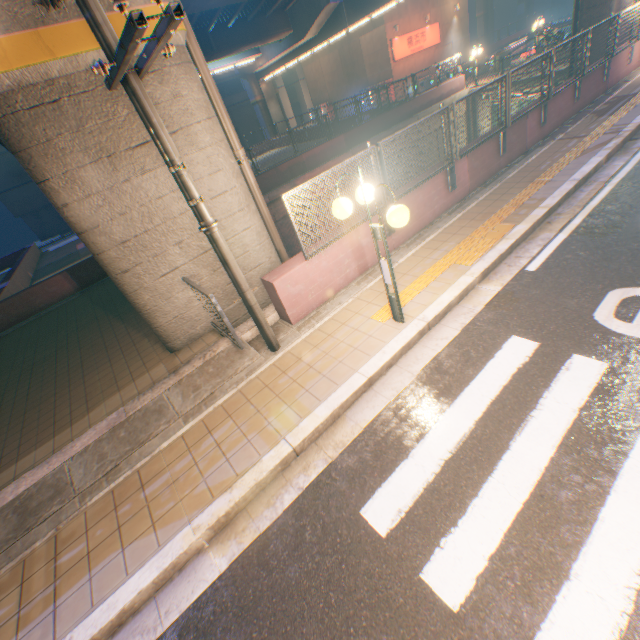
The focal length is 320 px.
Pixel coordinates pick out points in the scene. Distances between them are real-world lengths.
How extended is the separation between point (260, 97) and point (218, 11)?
15.7 meters

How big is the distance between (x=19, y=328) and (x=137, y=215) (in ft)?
33.5

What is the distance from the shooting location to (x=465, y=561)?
109 inches

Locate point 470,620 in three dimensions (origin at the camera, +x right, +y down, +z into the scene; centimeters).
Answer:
(116, 233, 248)

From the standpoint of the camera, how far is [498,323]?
189 inches

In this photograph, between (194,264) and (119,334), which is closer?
(194,264)

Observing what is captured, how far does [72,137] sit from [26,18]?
4.28 ft

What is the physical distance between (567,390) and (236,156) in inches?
267

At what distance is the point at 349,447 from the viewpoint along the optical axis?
3.98 metres

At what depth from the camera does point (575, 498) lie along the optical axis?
2861mm

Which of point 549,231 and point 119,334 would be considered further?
point 119,334

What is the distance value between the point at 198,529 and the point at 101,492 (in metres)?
1.90

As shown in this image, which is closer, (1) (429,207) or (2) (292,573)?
(2) (292,573)

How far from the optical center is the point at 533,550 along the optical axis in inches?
105

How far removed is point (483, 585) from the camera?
2609 mm

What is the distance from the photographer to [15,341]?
414 inches

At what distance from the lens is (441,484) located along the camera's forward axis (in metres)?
3.31

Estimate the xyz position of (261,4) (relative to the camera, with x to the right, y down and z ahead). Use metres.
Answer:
(-3.98, -21.46, 21.77)

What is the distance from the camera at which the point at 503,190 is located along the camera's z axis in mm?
7961

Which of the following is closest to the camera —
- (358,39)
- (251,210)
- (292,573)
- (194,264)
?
(292,573)

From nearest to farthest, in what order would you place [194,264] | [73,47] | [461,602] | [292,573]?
1. [461,602]
2. [292,573]
3. [73,47]
4. [194,264]

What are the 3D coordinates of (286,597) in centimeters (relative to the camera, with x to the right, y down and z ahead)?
(-31, 258, 297)

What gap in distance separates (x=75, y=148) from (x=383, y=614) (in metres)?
6.74
